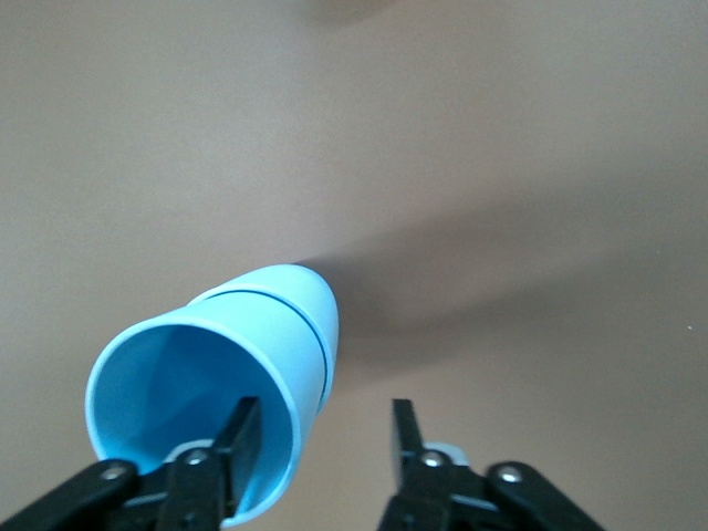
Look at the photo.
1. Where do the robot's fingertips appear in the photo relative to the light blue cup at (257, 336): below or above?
Below.
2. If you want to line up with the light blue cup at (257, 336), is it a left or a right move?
Left.
